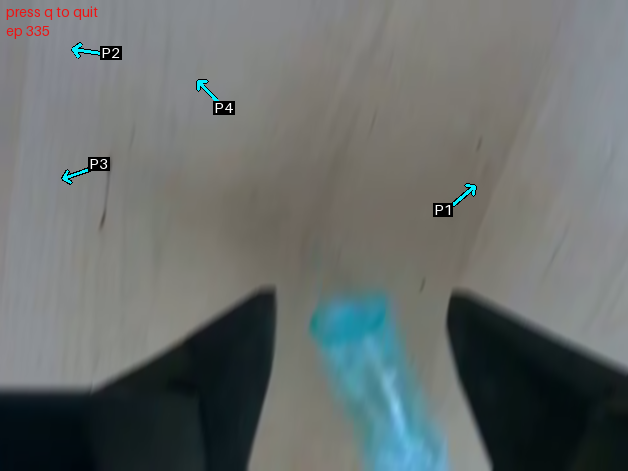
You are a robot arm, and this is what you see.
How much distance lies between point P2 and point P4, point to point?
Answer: about 34 mm
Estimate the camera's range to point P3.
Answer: about 126 mm
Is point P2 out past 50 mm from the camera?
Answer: yes
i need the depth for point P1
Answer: about 127 mm
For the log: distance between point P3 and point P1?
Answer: about 122 mm
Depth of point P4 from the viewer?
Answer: about 119 mm
